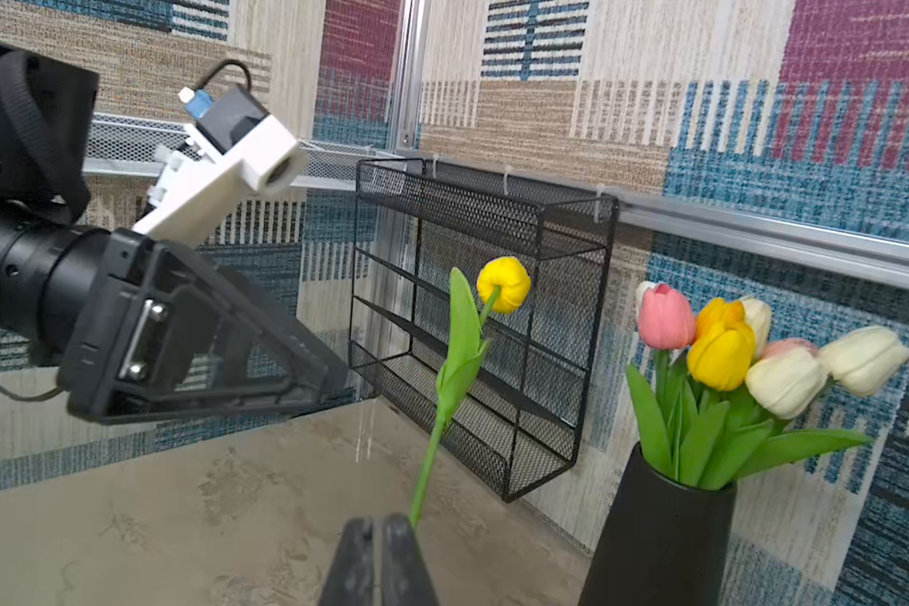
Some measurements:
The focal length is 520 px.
Query: Were the wrist camera rolled upside down about its lens axis, would the yellow tulip at pixel (x=723, y=349) show up to the right or left of the white tulip at pixel (x=862, y=355)?
a: right
b: left
Result: a
Query: If a tool must reach the white tulip at pixel (x=862, y=355) from the side not facing the yellow tulip at pixel (x=723, y=349), is that right or left, from the camera's view?
a: left
b: right
Result: b
Query: Sweeping your gaze up the frame from its lower edge, which would you notice first, the white tulip at pixel (x=862, y=355) or the black vase?
a: the white tulip
b: the black vase
Result: b
Query: If the image is covered over from the top downward, is the pink tulip at pixel (x=667, y=320) hidden before the black vase?
a: no
b: yes
Result: b
Query: Would nudging the camera leftward bring the black vase closer to the middle of the view?
a: no
b: yes
Result: a
